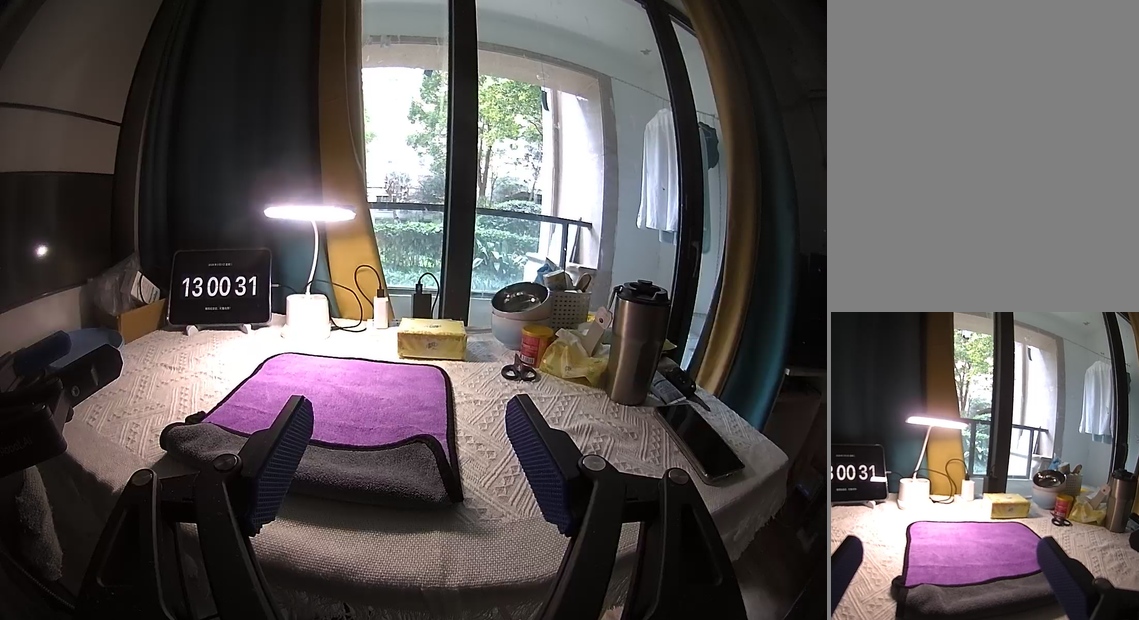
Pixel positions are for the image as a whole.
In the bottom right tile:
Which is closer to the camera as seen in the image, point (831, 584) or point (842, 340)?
point (831, 584)

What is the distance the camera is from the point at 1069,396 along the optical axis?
2.46m

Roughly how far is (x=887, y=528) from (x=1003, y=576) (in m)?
0.28

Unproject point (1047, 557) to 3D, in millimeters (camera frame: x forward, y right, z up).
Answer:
(101, 35, -48)

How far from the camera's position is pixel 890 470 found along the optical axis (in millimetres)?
620

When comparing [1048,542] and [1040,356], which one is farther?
[1040,356]

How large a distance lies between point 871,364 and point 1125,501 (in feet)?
2.77

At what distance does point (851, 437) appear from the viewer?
55.2 centimetres

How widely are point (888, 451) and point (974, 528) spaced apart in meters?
0.37

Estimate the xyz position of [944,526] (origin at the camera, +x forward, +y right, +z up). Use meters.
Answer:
(0.476, -0.093, -0.143)

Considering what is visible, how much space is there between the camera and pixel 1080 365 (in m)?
2.41

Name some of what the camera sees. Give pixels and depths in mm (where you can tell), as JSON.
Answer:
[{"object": "white woven tablecloth", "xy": [846, 532]}, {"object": "tablet clock", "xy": [846, 473], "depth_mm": 501}, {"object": "lit desk lamp", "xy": [914, 491], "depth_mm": 587}, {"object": "yellow tissue pack", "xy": [1009, 504], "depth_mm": 574}, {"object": "towel", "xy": [969, 549], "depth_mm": 381}]

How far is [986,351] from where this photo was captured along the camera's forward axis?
2.40 m

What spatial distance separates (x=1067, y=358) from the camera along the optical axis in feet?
7.85

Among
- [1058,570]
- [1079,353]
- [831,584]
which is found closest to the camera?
[831,584]

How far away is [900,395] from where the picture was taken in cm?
57.4

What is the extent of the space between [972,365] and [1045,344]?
1.05 m

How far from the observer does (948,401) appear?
0.60m
